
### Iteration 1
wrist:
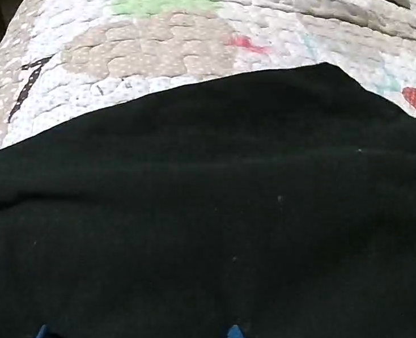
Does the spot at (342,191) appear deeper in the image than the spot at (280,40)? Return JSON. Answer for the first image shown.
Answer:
{"value": false}
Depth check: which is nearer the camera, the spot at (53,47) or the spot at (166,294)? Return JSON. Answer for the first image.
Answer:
{"value": "spot at (166,294)"}

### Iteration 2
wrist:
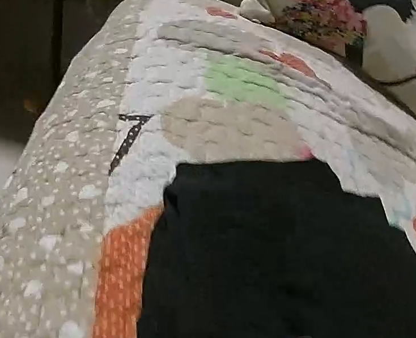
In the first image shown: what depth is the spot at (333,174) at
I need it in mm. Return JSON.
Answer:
{"value_mm": 154}
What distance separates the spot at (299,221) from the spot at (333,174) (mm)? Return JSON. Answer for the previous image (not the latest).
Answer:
{"value_mm": 33}
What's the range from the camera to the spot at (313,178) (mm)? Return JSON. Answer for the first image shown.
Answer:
{"value_mm": 152}
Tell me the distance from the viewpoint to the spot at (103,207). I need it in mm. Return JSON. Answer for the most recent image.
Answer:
{"value_mm": 203}
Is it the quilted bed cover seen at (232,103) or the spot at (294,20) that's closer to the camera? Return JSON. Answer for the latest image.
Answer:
{"value": "quilted bed cover seen at (232,103)"}
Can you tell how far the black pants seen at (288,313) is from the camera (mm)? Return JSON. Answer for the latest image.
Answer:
{"value_mm": 133}
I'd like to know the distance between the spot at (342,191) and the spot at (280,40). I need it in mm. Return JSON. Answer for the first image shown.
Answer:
{"value_mm": 175}
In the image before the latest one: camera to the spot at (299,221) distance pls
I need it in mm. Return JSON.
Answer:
{"value_mm": 138}
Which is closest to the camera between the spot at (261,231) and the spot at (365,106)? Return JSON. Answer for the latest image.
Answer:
{"value": "spot at (261,231)"}
